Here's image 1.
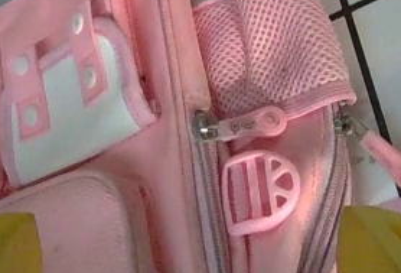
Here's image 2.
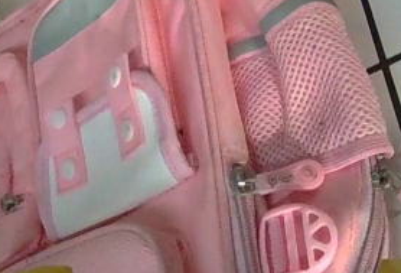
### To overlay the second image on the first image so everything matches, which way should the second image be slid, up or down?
Up

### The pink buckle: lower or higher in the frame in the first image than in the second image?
Higher

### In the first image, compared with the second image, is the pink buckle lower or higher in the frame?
Higher

